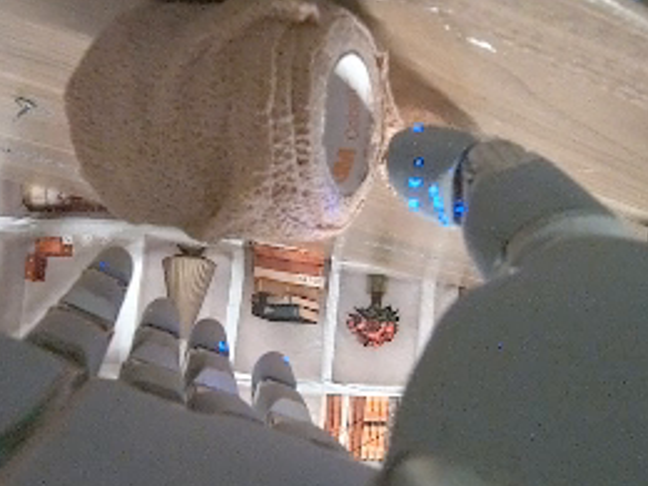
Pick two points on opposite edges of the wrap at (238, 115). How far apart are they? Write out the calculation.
Actual span ≈ 9.2 cm
Endpoints: (68, 115), (397, 115)
Apparent span = 397 - 68 = 329 px
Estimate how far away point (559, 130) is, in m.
0.205
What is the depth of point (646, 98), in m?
0.166
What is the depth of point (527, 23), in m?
0.141
